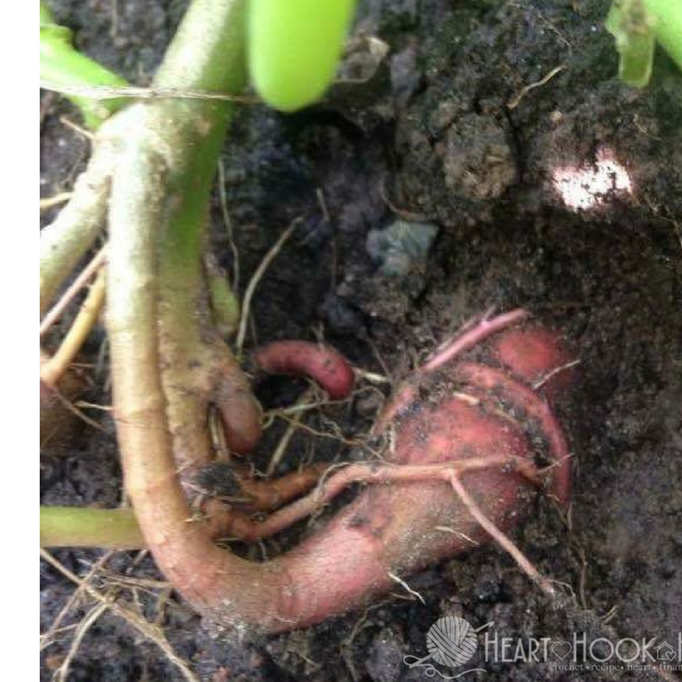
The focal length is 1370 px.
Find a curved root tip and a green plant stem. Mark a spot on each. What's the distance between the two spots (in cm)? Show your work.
Curved root tip: pixel (308, 365), depth ≈ 32.9 cm
Green plant stem: pixel (75, 226), depth ≈ 29.6 cm
Difference in the image plane ≈ 5.7 cm
Depth difference = 32.9 − 29.6 = 3.3 cm
Straight-line distance = √(difference in the image plane² + depth difference²) = √(5.7² + 3.3²) = 6.6 cm
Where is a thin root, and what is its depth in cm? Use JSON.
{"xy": [257, 281], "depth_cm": 33.8}
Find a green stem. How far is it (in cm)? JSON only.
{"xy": [89, 528], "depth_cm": 29.4}
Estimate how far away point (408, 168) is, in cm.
33.0
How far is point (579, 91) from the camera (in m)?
0.305
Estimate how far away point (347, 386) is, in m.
0.331
